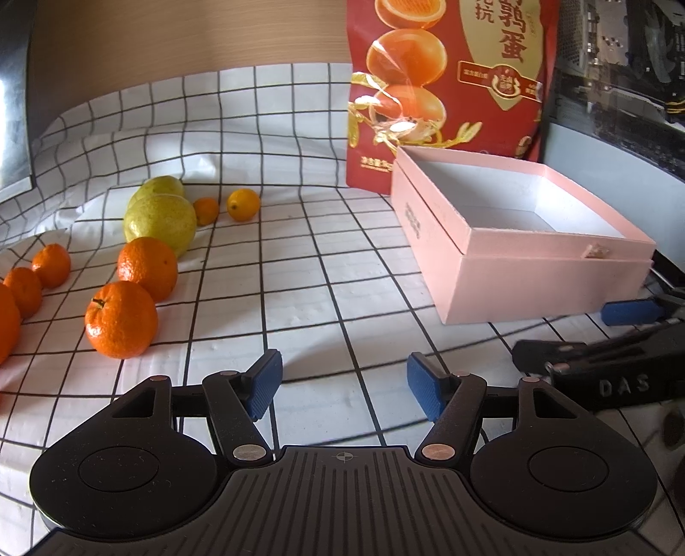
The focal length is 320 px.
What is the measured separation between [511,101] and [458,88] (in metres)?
0.07

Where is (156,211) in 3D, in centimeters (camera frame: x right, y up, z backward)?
(-14.5, 5.6, -21.5)

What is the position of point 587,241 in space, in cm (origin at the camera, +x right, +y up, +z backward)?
(16.2, 2.7, -16.5)

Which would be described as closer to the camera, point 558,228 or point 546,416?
point 546,416

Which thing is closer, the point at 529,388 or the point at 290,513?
the point at 290,513

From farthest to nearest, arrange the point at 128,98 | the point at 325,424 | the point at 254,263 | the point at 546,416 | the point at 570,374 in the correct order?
the point at 128,98 > the point at 254,263 > the point at 325,424 > the point at 570,374 > the point at 546,416

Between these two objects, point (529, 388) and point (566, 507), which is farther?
point (529, 388)

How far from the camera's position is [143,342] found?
158 mm

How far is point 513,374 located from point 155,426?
17.7 cm

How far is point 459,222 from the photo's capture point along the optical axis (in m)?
0.17

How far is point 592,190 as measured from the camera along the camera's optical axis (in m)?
0.30

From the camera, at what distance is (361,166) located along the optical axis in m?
0.37

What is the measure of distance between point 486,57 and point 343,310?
0.32 meters

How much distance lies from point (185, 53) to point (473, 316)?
43.6cm

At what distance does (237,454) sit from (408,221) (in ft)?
0.81

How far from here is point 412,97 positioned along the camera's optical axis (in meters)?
0.30

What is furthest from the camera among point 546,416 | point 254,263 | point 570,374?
point 254,263

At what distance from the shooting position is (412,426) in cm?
14.0

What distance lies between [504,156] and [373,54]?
19.3 cm

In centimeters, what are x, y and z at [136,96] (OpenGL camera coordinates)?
(-27.1, 24.5, -30.5)

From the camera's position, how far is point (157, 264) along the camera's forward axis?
0.19 m

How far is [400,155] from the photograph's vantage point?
30.1cm

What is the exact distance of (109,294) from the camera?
0.15 m
